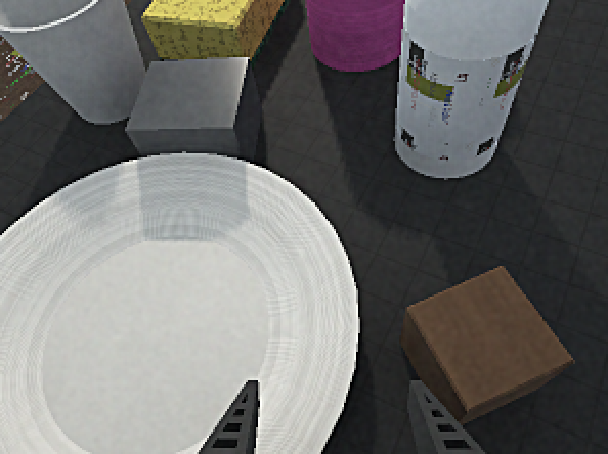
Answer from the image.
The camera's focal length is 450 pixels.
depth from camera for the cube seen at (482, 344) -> 0.159 m
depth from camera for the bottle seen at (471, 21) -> 0.179 m
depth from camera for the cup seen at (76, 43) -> 0.256 m
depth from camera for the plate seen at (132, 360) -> 0.212 m
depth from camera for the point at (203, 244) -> 0.244 m
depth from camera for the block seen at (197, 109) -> 0.249 m
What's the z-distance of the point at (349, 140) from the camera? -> 0.278 m
